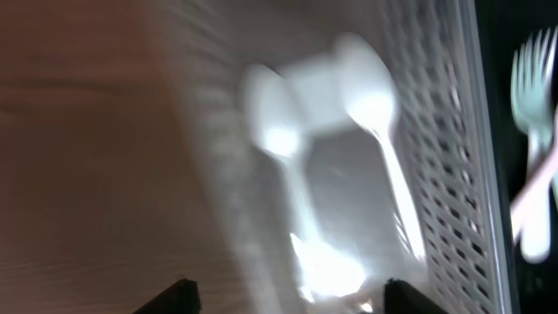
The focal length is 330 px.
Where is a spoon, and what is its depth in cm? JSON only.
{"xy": [367, 86], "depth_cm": 22.6}
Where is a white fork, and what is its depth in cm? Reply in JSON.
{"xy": [532, 69], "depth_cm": 20.8}
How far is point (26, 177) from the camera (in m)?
0.244
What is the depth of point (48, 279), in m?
0.267
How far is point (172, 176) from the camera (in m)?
0.245
